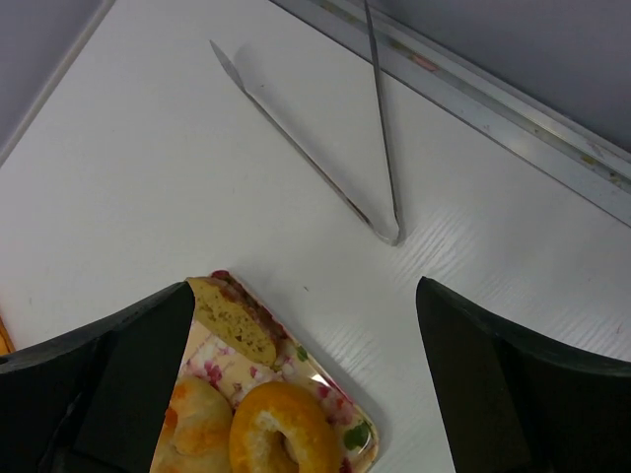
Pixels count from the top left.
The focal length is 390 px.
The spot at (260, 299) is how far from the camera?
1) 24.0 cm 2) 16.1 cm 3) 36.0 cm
3

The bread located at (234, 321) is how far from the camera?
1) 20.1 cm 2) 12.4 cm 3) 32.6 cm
3

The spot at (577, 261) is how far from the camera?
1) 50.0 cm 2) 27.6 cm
2

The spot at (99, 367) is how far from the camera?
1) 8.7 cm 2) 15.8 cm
1

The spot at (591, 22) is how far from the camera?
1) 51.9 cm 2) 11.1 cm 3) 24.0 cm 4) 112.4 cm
3

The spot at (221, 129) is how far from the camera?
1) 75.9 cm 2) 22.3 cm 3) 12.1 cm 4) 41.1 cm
4

